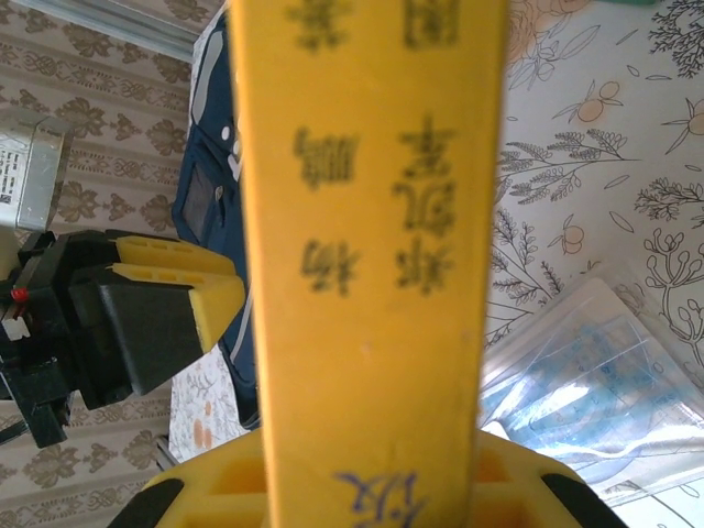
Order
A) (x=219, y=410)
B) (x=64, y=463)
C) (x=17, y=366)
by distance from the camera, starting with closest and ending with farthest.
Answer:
(x=17, y=366) → (x=219, y=410) → (x=64, y=463)

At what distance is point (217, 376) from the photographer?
559 millimetres

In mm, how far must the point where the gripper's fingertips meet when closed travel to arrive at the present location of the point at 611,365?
147

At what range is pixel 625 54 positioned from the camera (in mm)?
194

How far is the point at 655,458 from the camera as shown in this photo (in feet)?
0.569

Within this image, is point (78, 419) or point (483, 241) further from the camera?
point (78, 419)

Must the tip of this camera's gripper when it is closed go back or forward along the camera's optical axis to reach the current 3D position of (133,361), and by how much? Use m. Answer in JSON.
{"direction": "forward", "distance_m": 0.096}

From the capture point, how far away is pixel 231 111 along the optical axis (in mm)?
425

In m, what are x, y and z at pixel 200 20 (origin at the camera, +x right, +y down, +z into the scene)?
(-0.274, -0.431, 0.753)

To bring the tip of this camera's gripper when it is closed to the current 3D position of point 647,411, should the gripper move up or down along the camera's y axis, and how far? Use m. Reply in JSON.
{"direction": "down", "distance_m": 0.026}

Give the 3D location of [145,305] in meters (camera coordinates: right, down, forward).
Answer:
(-0.090, 0.018, 0.183)

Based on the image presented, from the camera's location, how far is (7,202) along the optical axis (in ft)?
0.536

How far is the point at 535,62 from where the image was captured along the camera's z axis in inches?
9.03

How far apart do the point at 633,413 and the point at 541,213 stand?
0.330 feet

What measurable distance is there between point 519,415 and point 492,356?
0.033 meters

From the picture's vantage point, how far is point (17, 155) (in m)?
0.159

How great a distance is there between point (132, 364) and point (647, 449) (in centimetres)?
22.3

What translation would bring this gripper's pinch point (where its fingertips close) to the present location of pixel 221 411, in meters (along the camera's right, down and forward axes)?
(-0.170, 0.152, 0.448)

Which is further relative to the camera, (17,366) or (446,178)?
(17,366)

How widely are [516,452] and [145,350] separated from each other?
170 millimetres

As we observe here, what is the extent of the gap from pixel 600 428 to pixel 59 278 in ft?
0.801

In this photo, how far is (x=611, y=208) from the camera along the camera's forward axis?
0.194m

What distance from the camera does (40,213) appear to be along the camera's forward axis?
0.170 metres

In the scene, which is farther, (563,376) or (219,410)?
(219,410)

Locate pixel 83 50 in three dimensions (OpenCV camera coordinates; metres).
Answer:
(-0.455, -0.357, 0.709)

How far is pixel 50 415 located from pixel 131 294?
0.058 metres

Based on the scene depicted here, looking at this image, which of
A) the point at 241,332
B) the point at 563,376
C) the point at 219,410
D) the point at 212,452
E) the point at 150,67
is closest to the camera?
the point at 212,452
